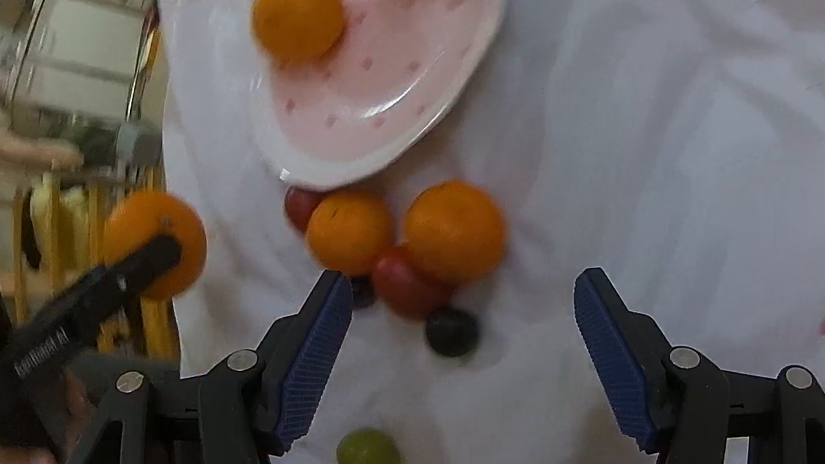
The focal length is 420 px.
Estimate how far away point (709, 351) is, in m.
0.121
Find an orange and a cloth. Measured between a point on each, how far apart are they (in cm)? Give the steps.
Orange: at (454, 228), depth ≈ 16.4 cm
Cloth: at (745, 92), depth ≈ 13.6 cm
Offset in the image plane ≈ 12.6 cm
Depth offset = 16.4 - 13.6 = 2.8 cm
Total distance = √(offset in the image plane² + depth offset²) = √(12.6² + 2.8²) = 12.9 cm
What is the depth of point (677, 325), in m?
0.128
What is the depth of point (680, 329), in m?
0.127
